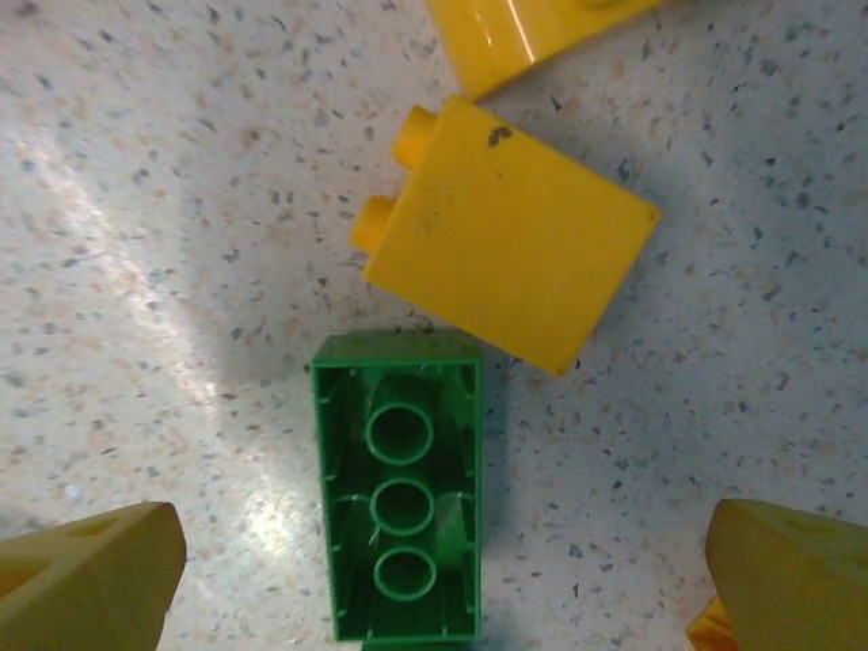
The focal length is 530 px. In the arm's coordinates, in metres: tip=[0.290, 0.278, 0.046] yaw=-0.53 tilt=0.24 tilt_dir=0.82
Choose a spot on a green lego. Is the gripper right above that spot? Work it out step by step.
Green lego: at (399, 396)
Where the gripper would land: (438, 480)
Error right in the picture ~ -0.008 m
Error up in the picture ~ 0.019 m
Picture right, in the arm's axes = (cos(yaw), sin(yaw)) = (cos(-0.53), sin(-0.53)) = (0.863, -0.506)
Picture up, in the arm's axes = (-sin(yaw), cos(yaw)) = (0.506, 0.863)
Move = error right * picture right + error up * picture up = -0.008 * (0.863, -0.506) + 0.019 * (0.506, 0.863) = (0.003, 0.020) m
Target = tip + move = (0.290, 0.278) + (0.003, 0.020) = (0.293, 0.298) m
Distance to move = sqrt(0.003**2 + 0.020**2) = 0.02022 m
Lined up (within 0.02 m)? 0.02022 >= 0.02, so no
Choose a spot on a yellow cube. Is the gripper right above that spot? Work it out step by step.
Yellow cube: at (505, 238)
Where the gripper would land: (438, 480)
Error right in the picture ~ 0.010 m
Error up in the picture ~ 0.050 m
Picture right, in the arm's axes = (cos(yaw), sin(yaw)) = (cos(-0.53), sin(-0.53)) = (0.863, -0.506)
Picture up, in the arm's axes = (-sin(yaw), cos(yaw)) = (0.506, 0.863)
Move = error right * picture right + error up * picture up = 0.010 * (0.863, -0.506) + 0.050 * (0.506, 0.863) = (0.034, 0.038) m
Target = tip + move = (0.290, 0.278) + (0.034, 0.038) = (0.324, 0.316) m
Distance to move = sqrt(0.034**2 + 0.038**2) = 0.051 m
Lined up (within 0.02 m)? 0.051 >= 0.02, so no
